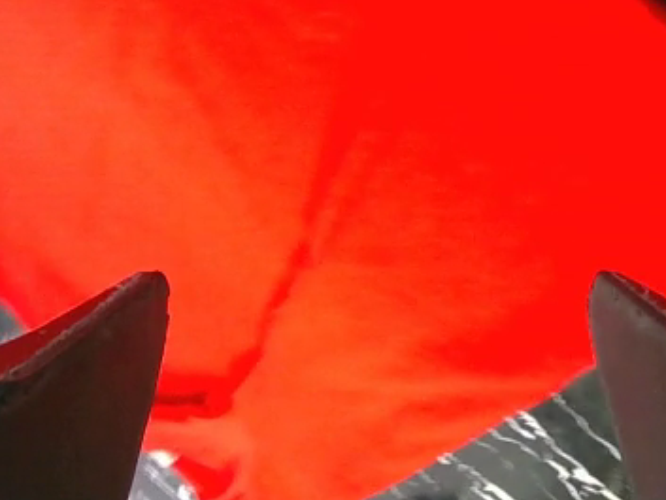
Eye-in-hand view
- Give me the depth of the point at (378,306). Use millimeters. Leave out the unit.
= 334
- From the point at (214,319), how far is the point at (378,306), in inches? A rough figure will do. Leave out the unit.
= 5
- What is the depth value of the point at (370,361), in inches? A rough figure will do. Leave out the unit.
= 14
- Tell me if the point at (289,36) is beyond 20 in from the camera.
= no
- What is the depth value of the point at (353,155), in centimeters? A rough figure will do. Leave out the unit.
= 28
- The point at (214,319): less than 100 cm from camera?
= yes
